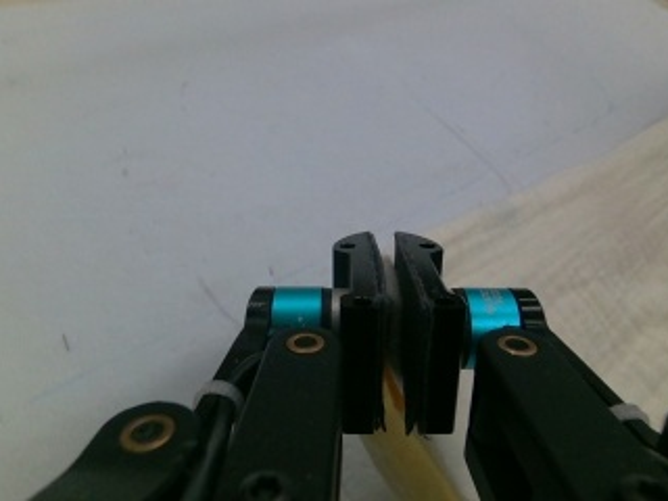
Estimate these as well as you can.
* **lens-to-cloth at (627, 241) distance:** 20.4 centimetres.
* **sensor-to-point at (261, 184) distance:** 18.5 centimetres.
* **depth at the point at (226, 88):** 21.9 centimetres.
